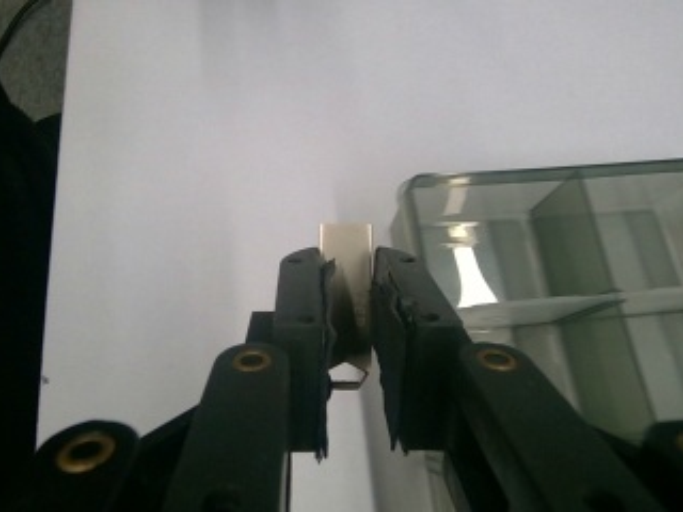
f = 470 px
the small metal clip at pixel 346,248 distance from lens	104 mm
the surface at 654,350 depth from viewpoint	198 mm
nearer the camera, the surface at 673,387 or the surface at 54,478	the surface at 54,478
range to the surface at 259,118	214 mm
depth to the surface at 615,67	249 mm
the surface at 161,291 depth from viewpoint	183 mm
